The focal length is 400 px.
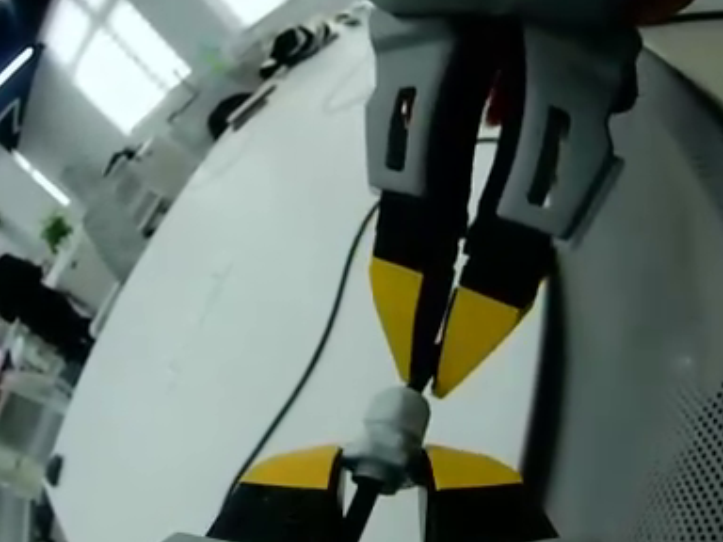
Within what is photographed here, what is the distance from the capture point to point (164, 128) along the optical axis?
10.753 ft

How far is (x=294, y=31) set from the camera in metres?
1.331

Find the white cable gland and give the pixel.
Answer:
(390,420)

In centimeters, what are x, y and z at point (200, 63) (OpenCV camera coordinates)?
(-131.0, -165.9, 269.2)

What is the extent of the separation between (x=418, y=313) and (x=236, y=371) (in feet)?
1.544

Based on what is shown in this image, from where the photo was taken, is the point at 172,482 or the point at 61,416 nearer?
the point at 172,482

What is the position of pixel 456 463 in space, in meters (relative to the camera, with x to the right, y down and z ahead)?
(0.025, 0.051, 0.094)

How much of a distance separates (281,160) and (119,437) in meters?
0.695

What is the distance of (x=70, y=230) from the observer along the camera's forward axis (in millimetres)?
2964

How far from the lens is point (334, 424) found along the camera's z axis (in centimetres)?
39.5

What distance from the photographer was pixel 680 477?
18.6 cm

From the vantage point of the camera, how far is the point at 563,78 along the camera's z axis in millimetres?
81

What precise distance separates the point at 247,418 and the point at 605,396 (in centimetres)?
40.7

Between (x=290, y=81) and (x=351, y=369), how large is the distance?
1193 mm

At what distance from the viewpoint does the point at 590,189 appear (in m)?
0.086

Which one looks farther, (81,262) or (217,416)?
(81,262)

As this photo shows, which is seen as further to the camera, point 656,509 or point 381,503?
point 381,503

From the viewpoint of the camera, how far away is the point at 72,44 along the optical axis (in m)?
2.671
